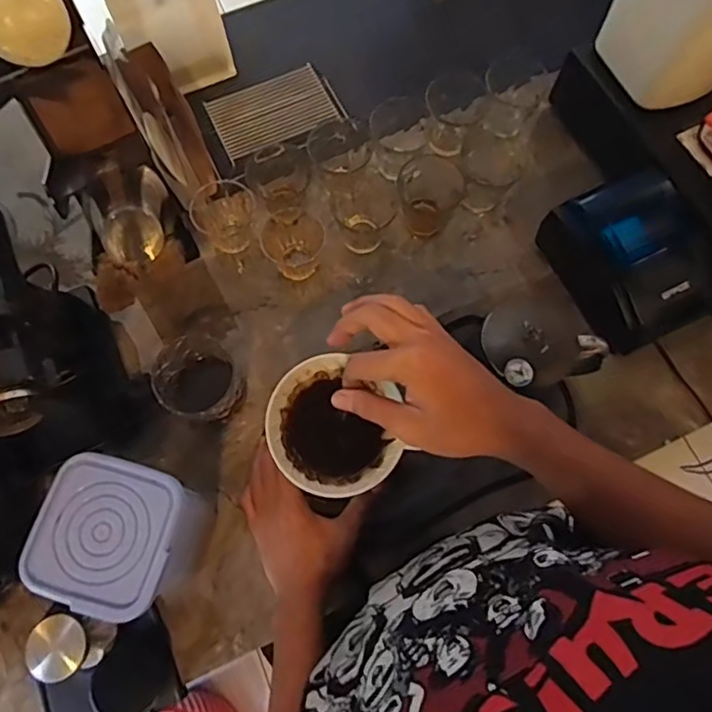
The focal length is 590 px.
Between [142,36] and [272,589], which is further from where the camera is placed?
[142,36]

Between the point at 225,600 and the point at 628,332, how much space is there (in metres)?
0.515

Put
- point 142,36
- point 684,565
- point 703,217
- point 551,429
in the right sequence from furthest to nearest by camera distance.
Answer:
point 142,36 > point 703,217 > point 551,429 > point 684,565

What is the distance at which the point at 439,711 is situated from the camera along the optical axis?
0.952 ft

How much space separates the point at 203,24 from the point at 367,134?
26.6 centimetres

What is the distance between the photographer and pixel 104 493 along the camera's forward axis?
46.0 cm

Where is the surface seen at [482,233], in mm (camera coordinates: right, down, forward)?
(161, -159, 747)

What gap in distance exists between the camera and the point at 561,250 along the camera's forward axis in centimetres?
68.8

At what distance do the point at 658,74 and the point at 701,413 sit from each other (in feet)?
1.235

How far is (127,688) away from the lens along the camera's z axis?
1.875 feet

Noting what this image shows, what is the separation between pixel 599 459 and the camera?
17.23 inches

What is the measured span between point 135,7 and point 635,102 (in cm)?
61.2

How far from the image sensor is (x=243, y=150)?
712 mm

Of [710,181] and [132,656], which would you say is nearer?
[132,656]

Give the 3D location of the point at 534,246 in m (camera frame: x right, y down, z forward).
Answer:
(0.220, -0.139, 0.729)

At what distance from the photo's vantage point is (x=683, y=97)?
2.099 ft

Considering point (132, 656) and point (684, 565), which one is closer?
point (684, 565)

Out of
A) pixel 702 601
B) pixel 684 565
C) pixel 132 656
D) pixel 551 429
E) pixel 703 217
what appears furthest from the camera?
pixel 703 217

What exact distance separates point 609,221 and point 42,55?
2.039 feet

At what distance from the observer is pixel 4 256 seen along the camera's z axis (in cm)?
54.0

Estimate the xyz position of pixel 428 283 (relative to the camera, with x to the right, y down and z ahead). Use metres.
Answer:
(0.084, -0.087, 0.687)

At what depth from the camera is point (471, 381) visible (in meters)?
0.430

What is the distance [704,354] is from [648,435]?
119 millimetres
